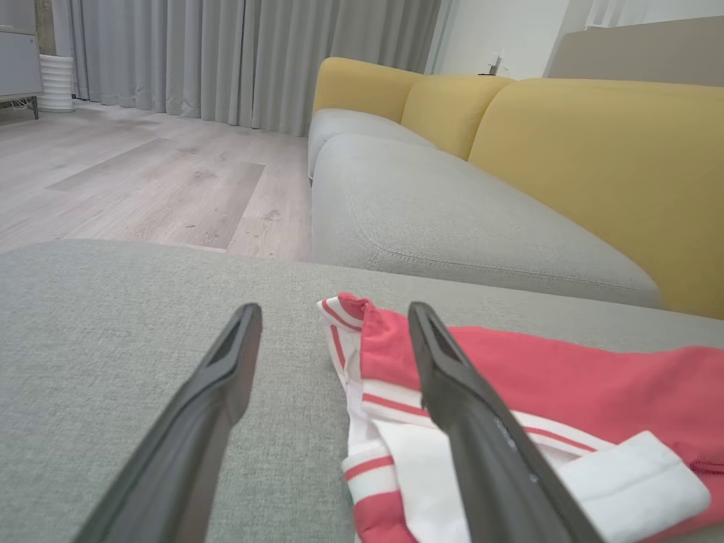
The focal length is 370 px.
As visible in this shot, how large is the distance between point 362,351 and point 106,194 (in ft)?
4.938

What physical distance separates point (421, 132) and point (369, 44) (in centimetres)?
156.0

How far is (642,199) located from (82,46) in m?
3.802

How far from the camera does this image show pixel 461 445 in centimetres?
7.3

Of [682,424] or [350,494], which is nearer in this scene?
[350,494]

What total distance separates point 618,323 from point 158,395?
393 mm

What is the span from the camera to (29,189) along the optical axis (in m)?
1.197

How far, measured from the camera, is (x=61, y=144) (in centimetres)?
174.4

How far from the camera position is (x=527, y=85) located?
1.294m

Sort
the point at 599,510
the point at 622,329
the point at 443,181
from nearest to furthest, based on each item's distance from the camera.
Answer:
the point at 599,510 → the point at 622,329 → the point at 443,181

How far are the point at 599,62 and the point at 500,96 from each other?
13.60 inches

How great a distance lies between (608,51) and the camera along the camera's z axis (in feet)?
4.335

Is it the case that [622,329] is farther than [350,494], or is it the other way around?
[622,329]

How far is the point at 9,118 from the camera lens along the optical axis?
6.463 ft

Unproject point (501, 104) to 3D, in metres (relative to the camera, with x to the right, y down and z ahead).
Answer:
(0.499, -0.599, 1.376)

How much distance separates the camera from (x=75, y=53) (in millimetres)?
2770

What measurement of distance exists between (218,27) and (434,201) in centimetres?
313.0

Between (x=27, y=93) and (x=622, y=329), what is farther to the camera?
(x=27, y=93)

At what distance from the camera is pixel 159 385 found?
177 mm

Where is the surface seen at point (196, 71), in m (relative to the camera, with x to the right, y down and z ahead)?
(-1.372, -1.665, 2.996)

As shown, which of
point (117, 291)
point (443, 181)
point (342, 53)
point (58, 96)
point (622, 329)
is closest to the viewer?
point (117, 291)

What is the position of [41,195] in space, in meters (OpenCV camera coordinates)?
(-1.105, -0.265, 1.177)

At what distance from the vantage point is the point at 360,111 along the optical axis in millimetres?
2563
